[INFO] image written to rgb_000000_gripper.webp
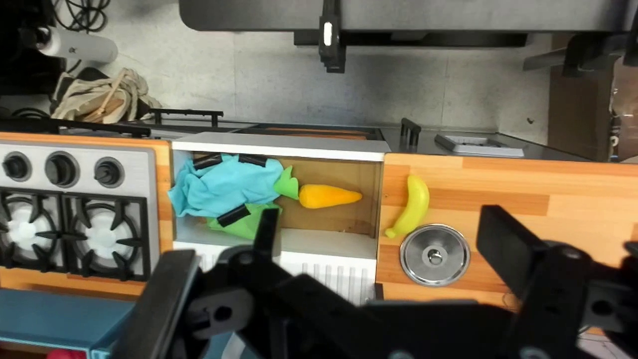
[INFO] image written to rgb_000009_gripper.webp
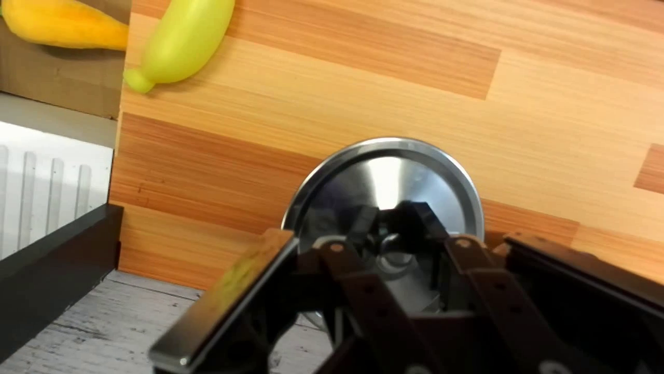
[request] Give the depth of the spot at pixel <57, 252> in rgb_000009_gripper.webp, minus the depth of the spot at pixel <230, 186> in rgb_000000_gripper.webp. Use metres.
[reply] -0.433
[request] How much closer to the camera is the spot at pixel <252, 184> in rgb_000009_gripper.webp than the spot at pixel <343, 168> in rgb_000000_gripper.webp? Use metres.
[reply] 0.375
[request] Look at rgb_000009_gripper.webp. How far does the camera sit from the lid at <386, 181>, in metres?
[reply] 0.182
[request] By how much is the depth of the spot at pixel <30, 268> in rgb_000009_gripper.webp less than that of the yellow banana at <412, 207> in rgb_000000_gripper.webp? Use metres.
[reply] 0.325
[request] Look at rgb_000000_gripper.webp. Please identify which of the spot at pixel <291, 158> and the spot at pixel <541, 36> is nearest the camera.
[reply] spot at pixel <291, 158>
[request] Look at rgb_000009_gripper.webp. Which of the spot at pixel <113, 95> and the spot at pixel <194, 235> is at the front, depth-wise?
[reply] spot at pixel <194, 235>
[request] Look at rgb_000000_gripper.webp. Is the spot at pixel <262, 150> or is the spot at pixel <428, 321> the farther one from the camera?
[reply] spot at pixel <262, 150>
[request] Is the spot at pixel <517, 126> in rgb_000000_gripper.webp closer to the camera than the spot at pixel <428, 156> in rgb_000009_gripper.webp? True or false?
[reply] false
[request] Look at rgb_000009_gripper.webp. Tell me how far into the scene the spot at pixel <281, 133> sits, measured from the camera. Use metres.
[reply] 0.257
